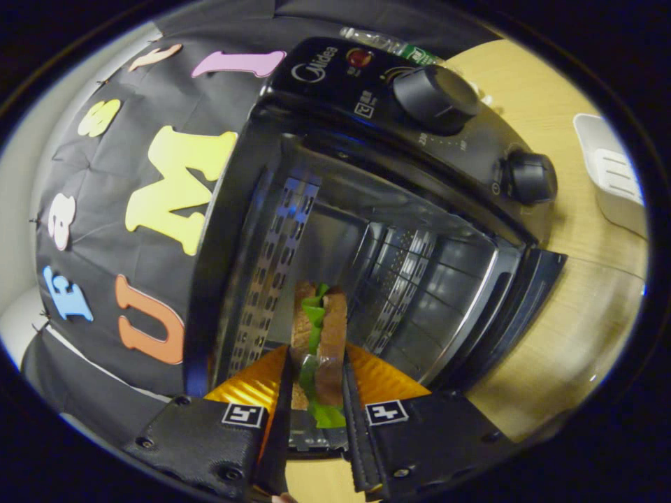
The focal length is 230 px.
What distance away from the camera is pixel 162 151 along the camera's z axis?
1.572 ft

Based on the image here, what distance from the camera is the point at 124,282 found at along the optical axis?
494 millimetres

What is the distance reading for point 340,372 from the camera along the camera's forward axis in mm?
109

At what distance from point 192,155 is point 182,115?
0.621 ft

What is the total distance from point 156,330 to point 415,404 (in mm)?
837

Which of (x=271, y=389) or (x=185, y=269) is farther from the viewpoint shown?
(x=185, y=269)

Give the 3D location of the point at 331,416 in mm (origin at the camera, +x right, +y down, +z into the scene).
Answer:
(2, 106, 95)

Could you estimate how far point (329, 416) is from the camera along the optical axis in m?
0.095

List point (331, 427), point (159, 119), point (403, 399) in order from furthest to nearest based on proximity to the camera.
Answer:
point (159, 119) > point (331, 427) > point (403, 399)

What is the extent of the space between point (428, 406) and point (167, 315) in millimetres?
769

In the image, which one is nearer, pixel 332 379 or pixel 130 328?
pixel 332 379

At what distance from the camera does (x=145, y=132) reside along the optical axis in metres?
0.445

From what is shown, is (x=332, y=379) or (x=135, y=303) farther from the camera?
(x=135, y=303)

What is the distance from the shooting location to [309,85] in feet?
0.234

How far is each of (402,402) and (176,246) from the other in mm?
672

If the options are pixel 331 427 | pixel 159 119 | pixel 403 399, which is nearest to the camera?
pixel 403 399

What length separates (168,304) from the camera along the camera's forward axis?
0.545 metres

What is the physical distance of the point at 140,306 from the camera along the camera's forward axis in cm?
52.0

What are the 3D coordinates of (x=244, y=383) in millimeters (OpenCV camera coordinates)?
(-40, 71, 83)

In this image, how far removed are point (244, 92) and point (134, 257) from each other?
26.68 inches

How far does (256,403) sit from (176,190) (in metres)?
0.678

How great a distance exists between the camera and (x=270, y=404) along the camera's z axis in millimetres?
69

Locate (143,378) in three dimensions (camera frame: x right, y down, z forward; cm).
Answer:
(-83.4, 65.2, 56.6)
